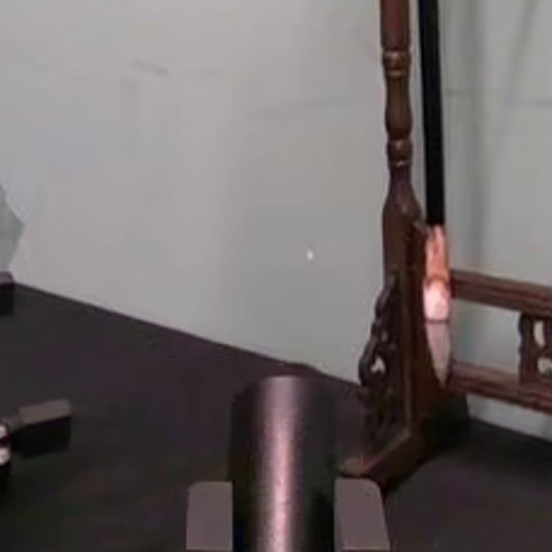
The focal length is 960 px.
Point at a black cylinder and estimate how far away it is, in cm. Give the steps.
Pixel: (284, 415)
Edges: (233, 503), (332, 503)
Size in the image = 332 - 233 = 99 px
True size ≈ 1.6 cm
Depth = focal length * true size / size in the image = 960 * 1.6 / 99 = 15.5 cm
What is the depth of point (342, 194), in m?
0.536
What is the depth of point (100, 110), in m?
0.659
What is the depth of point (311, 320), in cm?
57.5
